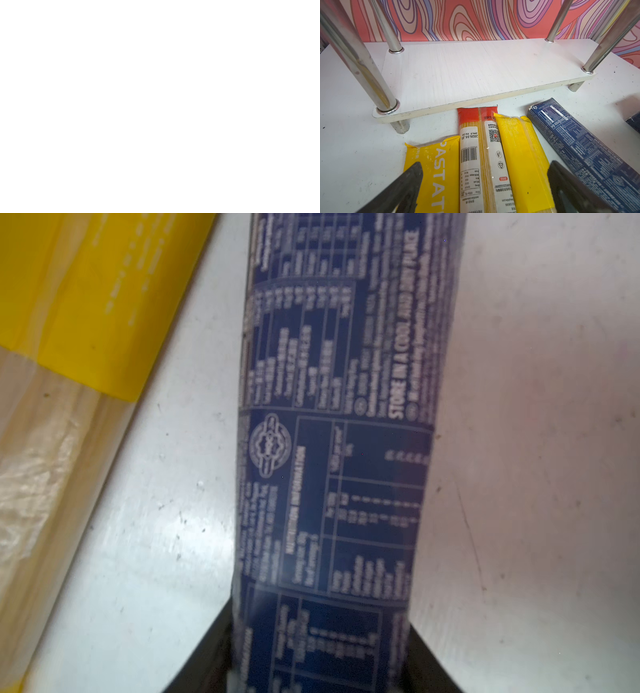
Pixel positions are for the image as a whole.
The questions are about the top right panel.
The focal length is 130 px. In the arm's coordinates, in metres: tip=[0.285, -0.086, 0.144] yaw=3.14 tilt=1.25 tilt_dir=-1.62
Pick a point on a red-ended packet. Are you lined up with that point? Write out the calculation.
Red-ended packet: at (472, 143)
Going straight down, the gripper lands at: (472, 197)
Offset right in the picture ≈ -0.005 m
Offset up in the picture ≈ 0.071 m
Picture right, in the arm's axes = (cos(yaw), sin(yaw)) = (cos(3.14), sin(3.14)) = (-1.000, 0.002)
Picture up, in the arm's axes = (-sin(yaw), cos(yaw)) = (-0.002, -1.000)
Move = offset right * picture right + offset up * picture up = -0.005 * (-1.000, 0.002) + 0.071 * (-0.002, -1.000) = (0.005, -0.071) m
New position = tip + move = (0.285, -0.086) + (0.005, -0.071) = (0.290, -0.157) m
Distance to move = sqrt(0.005^2 + (-0.071)^2) = 0.071 m
Lined up (within 0.02 m)? 0.071 >= 0.02, so no
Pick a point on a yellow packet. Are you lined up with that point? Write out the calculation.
Yellow packet: at (435, 163)
Going straight down, the gripper lands at: (472, 197)
Offset right in the picture ≈ -0.058 m
Offset up in the picture ≈ 0.039 m
Picture right, in the arm's axes = (cos(yaw), sin(yaw)) = (cos(3.14), sin(3.14)) = (-1.000, 0.002)
Picture up, in the arm's axes = (-sin(yaw), cos(yaw)) = (-0.002, -1.000)
Move = offset right * picture right + offset up * picture up = -0.058 * (-1.000, 0.002) + 0.039 * (-0.002, -1.000) = (0.058, -0.039) m
New position = tip + move = (0.285, -0.086) + (0.058, -0.039) = (0.343, -0.125) m
Distance to move = sqrt(0.058^2 + (-0.039)^2) = 0.070 m
Lined up (within 0.02 m)? 0.070 >= 0.02, so no
